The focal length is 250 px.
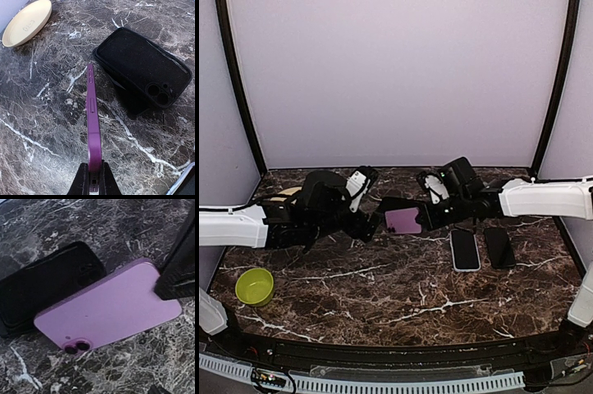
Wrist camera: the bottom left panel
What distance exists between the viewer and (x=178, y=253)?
6.92 inches

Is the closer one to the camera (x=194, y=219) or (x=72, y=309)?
(x=194, y=219)

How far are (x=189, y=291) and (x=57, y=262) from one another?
20.5cm

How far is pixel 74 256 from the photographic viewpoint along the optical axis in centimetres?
34.6

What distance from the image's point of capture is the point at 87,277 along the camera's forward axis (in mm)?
329

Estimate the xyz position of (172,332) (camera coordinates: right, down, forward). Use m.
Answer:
(0.098, 0.046, 0.311)

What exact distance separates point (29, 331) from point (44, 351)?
0.03m

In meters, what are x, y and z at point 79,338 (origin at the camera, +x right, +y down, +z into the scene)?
(-0.018, 0.045, 0.263)

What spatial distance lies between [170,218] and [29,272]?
0.27 m

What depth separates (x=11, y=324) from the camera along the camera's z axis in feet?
0.97

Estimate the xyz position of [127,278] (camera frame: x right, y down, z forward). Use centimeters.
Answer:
(2.5, -1.4, 20.6)

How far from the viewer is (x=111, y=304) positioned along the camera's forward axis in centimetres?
22.6

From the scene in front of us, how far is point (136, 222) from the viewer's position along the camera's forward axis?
42.0 cm

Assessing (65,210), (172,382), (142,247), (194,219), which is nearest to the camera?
(194,219)

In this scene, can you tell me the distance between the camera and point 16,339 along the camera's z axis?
0.32 metres

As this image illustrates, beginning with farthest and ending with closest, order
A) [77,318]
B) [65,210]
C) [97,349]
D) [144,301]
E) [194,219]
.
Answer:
1. [65,210]
2. [97,349]
3. [77,318]
4. [144,301]
5. [194,219]

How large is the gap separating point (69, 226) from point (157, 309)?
0.26 m

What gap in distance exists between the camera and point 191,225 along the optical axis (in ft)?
0.58

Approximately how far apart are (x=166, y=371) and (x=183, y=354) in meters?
0.03

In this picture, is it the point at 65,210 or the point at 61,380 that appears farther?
the point at 65,210

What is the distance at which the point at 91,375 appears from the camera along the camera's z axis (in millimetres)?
287

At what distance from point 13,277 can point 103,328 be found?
15.8 cm

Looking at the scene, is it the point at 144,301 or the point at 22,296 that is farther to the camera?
the point at 22,296
